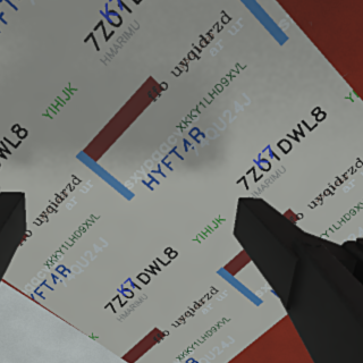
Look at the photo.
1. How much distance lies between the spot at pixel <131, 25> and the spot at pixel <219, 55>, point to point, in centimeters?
4.6
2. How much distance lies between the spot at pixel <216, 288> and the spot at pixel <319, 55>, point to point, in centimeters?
14.4
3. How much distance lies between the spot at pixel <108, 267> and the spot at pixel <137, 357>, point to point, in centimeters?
7.3
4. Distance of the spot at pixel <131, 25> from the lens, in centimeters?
14.2
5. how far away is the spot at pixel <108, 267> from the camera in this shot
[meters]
0.189
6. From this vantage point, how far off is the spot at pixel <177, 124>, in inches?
6.5
